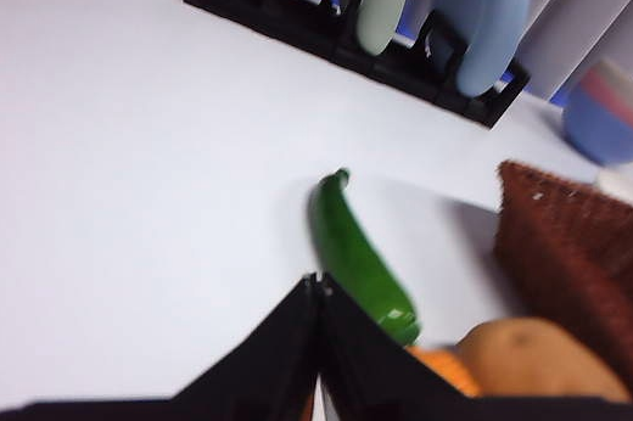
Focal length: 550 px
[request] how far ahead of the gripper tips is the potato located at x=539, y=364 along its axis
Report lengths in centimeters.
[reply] Still 10.3 cm.
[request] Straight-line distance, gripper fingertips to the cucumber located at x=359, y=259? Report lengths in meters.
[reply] Estimated at 0.170 m.
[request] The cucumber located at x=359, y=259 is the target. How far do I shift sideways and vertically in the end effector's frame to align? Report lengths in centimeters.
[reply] It's 2.3 cm to the right and 7.4 cm down in the gripper's frame.
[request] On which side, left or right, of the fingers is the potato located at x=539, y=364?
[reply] It's right for the potato located at x=539, y=364.
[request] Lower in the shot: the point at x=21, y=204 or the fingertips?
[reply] In the shot, the fingertips appear lower than the point at x=21, y=204.
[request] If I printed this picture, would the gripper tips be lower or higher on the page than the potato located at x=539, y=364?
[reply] The gripper tips are higher in the picture.
